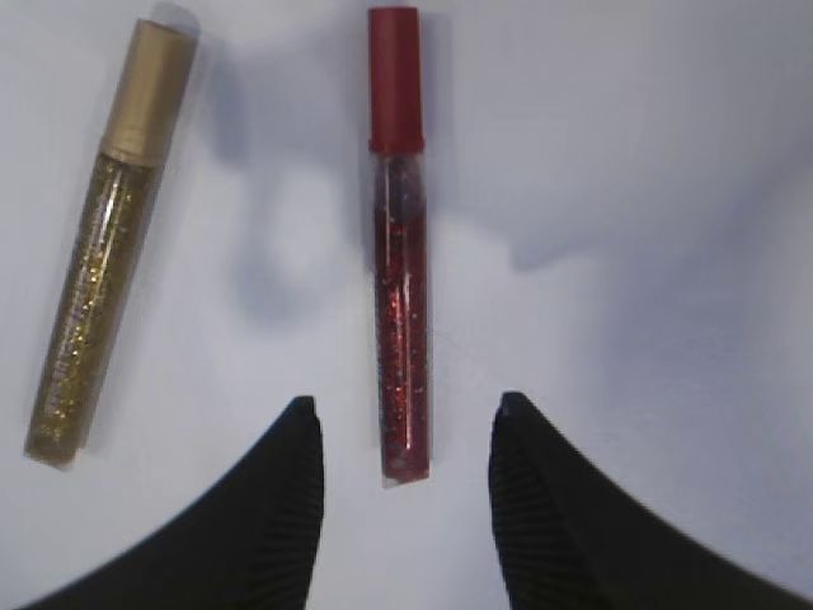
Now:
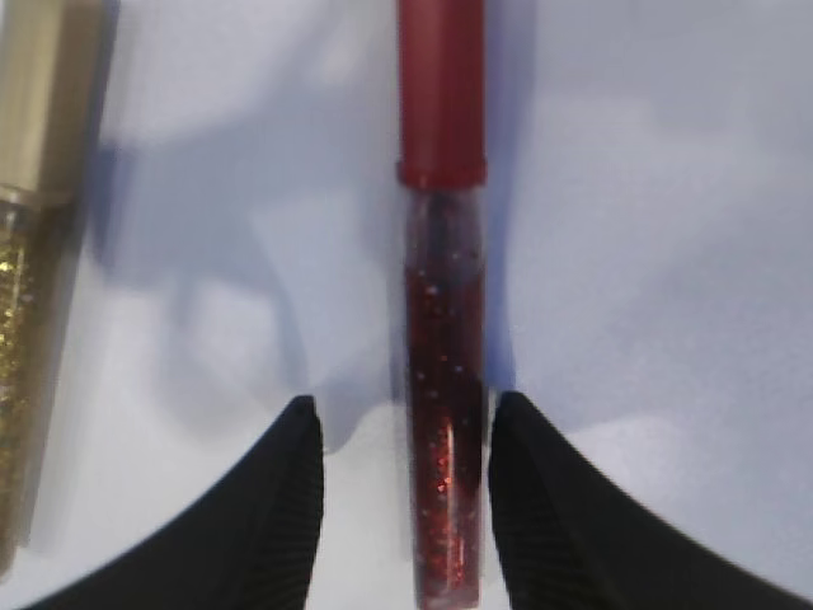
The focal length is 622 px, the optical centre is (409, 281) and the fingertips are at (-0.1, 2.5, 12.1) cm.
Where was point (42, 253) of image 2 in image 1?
[136, 198]
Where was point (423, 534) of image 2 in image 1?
[387, 407]
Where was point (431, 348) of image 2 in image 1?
[391, 261]
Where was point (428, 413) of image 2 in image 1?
[390, 310]
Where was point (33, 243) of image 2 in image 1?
[132, 191]
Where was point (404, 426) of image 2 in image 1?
[373, 322]
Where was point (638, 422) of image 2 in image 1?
[543, 335]
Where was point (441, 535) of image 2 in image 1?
[399, 406]
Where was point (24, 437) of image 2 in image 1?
[101, 340]
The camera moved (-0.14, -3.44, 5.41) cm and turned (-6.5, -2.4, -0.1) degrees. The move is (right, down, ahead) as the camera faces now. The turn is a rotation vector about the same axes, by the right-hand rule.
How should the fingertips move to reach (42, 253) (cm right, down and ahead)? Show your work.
Match in image 1: (136, 198)
Lens distortion: small
With the camera's turn undone = (136, 198) rotated by (6.5, 2.4, 0.1) degrees = (161, 126)
Parallax in y = 126 - 253 = -127 px
Pixels from centre = 126 - 281 = -155 px
Depth = (focal length · move down - pixels from centre · move ahead) / parallax = (622 · (-3.44) - (-155) · 5.41) / (-127) = (-2139.68 - (-838.55)) / (-127) = -1301.13 / (-127) = 10.2 cm
Right of the camera = (x - centre x) · depth / focal length = (42 - 409) · 10.2 / 622 = -6.0 cm
Down from the camera = (y - centre y) · depth / focal length = (253 - 281) · 10.2 / 622 = -0.5 cm
Offset = (right, down, depth) - fingertips = (-6.0, -0.5, 10.2) - (-0.1, 2.5, 12.1) = (-5.9, -3.0, -1.9) cm
Would closing now pinch that exact spot? no
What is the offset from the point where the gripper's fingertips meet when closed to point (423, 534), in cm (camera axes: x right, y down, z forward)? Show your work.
Match in image 1: (387, 407)
Lens distortion: small
With the camera's turn undone = (387, 407) rotated by (6.5, 2.4, 0.1) degrees = (413, 335)
Parallax in y = 335 - 534 = -199 px
Pixels from centre = 335 - 281 = 54 px
Depth = (focal length · move down - pixels from centre · move ahead) / parallax = (622 · (-3.44) - 54 · 5.41) / (-199) = (-2139.68 - 292.14) / (-199) = -2431.82 / (-199) = 12.2 cm
Right of the camera = (x - centre x) · depth / focal length = (423 - 409) · 12.2 / 622 = 0.3 cm
Down from the camera = (y - centre y) · depth / focal length = (534 - 281) · 12.2 / 622 = 5.0 cm
Offset = (right, down, depth) - fingertips = (0.3, 5.0, 12.2) - (-0.1, 2.5, 12.1) = (0.4, 2.5, 0.1) cm
Would closing now pinch that exact spot? no
